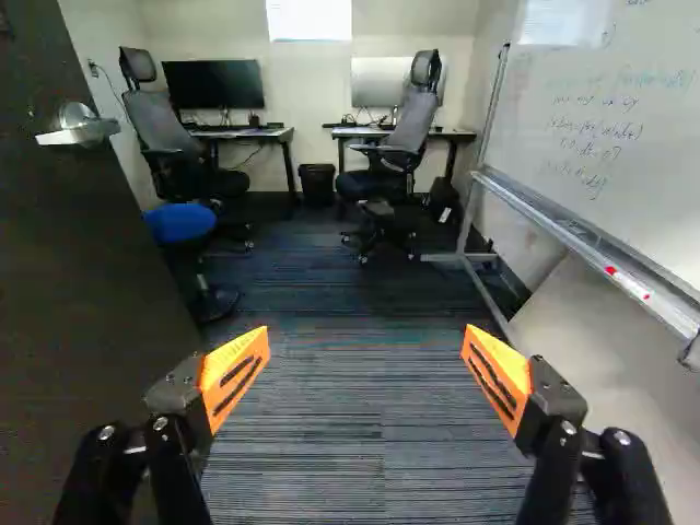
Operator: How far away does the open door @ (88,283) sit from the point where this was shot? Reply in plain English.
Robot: The depth at the open door @ (88,283) is 0.52m.
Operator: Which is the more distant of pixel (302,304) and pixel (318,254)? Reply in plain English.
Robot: In this photo, of pixel (302,304) and pixel (318,254), the more distant one is pixel (318,254).
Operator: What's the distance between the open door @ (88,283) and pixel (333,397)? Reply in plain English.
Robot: The estimated distance from pixel (333,397) to the open door @ (88,283) is 0.88m.
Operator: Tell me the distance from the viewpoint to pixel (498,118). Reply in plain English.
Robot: From the lens, pixel (498,118) is about 1.30m away.
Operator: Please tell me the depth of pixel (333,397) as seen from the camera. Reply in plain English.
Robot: From the lens, pixel (333,397) is about 1.09m away.
